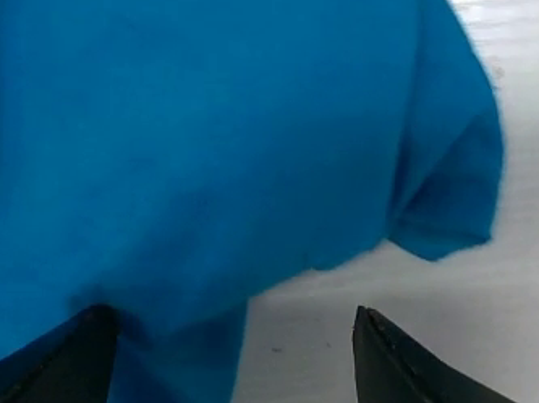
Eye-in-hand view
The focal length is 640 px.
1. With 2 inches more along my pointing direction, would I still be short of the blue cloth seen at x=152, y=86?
No.
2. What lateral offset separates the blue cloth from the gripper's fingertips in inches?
0.6 inches to the left.
